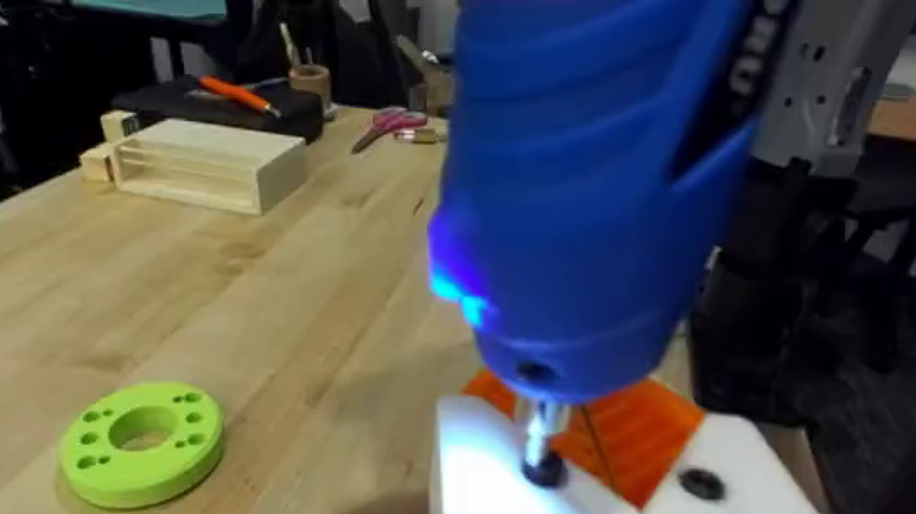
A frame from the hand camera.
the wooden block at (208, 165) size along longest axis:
21.0cm
